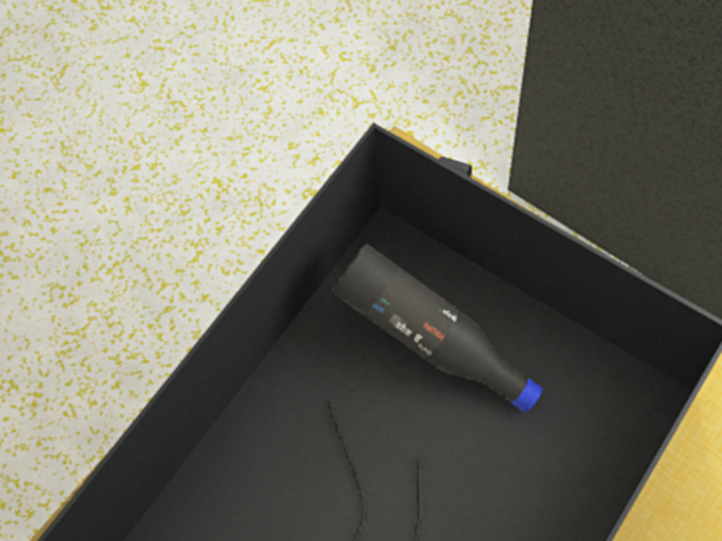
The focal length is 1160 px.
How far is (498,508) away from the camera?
114.4 centimetres

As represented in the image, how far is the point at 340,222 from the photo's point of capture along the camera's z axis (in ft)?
3.962

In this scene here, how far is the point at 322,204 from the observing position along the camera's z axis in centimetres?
113.3

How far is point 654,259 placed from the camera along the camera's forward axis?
186.3 centimetres

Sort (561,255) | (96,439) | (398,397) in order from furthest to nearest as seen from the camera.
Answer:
(96,439) → (398,397) → (561,255)

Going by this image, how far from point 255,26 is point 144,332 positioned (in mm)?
634

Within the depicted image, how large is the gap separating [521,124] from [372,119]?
14.32 inches

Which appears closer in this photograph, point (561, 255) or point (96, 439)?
point (561, 255)

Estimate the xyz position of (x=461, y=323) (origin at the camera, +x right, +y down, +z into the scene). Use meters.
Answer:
(0.099, 0.053, 1.148)

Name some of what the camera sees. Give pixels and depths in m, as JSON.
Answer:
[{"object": "bottle", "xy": [429, 326], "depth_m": 1.139}]

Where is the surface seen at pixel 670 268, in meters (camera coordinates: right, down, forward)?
(0.501, -0.003, 1.852)

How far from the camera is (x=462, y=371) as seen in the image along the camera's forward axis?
115.4cm

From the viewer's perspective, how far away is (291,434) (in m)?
1.188

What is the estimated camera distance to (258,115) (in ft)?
6.892

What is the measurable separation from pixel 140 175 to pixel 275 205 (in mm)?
246

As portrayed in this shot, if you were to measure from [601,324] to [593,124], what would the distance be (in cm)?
56.1

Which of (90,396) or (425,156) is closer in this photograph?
(425,156)

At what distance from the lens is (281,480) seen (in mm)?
1169
